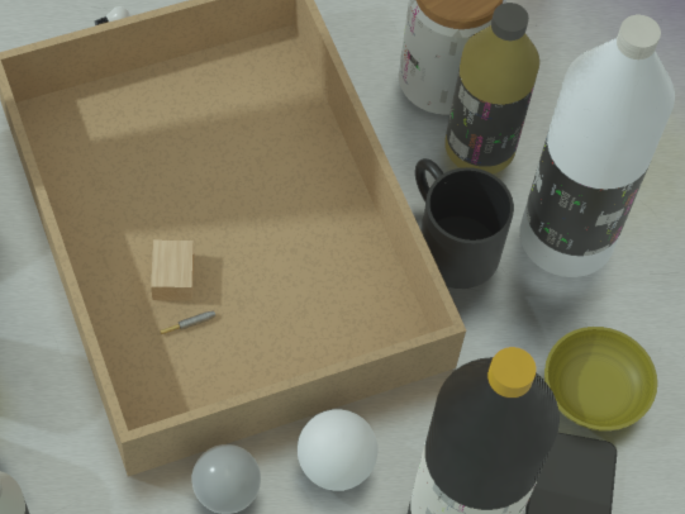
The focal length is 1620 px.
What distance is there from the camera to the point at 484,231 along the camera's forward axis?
4.852 feet

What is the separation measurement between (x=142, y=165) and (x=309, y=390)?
0.975 ft

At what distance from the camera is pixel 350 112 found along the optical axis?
57.86 inches

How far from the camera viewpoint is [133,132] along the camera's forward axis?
151.1cm

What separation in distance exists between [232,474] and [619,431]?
1.122ft

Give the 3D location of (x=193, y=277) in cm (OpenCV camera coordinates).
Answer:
(-13.3, 1.9, 143.8)

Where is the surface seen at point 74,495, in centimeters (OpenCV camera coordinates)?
(-22.4, 19.9, 134.1)

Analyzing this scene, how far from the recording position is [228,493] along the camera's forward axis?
4.259 feet

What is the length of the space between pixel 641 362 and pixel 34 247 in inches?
21.55

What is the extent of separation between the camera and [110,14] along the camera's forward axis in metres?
1.56

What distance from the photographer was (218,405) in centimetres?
130.6

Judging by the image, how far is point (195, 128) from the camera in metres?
1.52

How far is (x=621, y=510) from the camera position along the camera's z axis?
1.36 meters

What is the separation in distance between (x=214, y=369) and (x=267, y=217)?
15.9 centimetres

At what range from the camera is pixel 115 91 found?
153.2 centimetres

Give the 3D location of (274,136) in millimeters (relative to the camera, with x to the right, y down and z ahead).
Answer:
(-64, -114, 1517)
